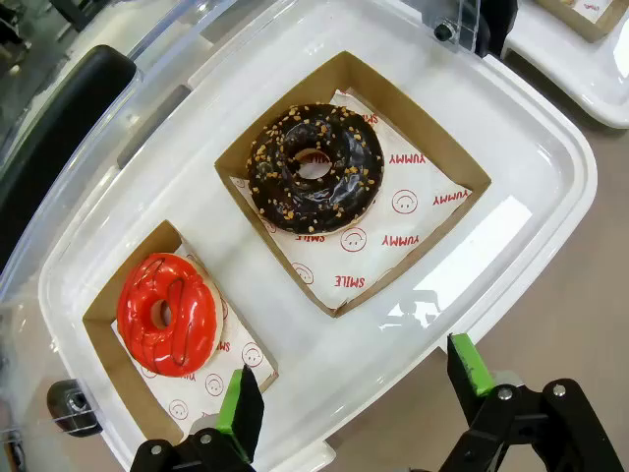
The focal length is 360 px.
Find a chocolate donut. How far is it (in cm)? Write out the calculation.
Pixel: (302, 206)
Opposite edges: (249, 176), (382, 160)
Apparent size = √((382 − 249)² + (176 − 160)²) = 134 px
Physical size ≈ 8.9 cm
Distance from the camera = focal length × physical size ÷ apparent size = 360 × 8.9 ÷ 134 = 23.9 cm
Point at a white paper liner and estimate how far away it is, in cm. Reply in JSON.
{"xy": [341, 263], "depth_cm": 23.3}
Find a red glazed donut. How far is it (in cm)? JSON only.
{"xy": [173, 349], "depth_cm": 23.0}
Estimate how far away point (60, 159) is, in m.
0.074
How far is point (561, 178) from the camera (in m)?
0.205
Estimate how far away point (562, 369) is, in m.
0.201
